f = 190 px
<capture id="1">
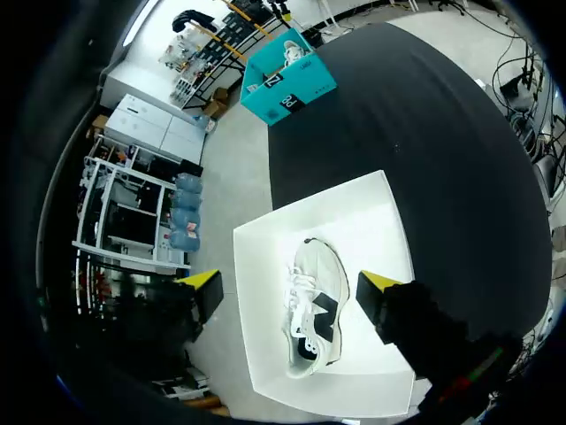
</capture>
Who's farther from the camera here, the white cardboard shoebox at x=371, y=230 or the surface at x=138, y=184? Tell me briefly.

The surface at x=138, y=184, I'd say.

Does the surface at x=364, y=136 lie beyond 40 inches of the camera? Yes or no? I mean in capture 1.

no

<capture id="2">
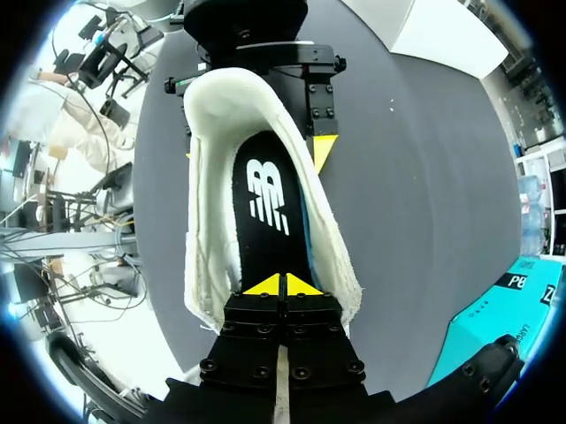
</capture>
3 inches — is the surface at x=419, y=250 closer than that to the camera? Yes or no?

no

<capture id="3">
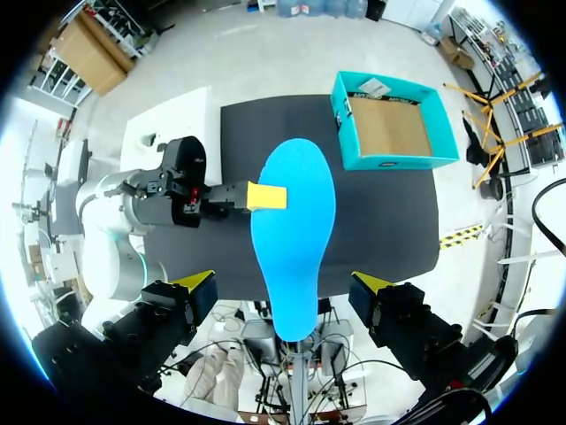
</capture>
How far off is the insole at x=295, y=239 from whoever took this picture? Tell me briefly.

Around 7.3 inches.

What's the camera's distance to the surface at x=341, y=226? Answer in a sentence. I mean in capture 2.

The depth is 6.7 inches.

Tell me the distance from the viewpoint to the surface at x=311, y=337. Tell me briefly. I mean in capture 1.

Estimated at 10.4 inches.

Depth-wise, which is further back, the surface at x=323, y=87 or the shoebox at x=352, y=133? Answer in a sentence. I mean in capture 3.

The surface at x=323, y=87 is more distant.

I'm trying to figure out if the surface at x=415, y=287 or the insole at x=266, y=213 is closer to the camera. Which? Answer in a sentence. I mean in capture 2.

The insole at x=266, y=213 is nearer.

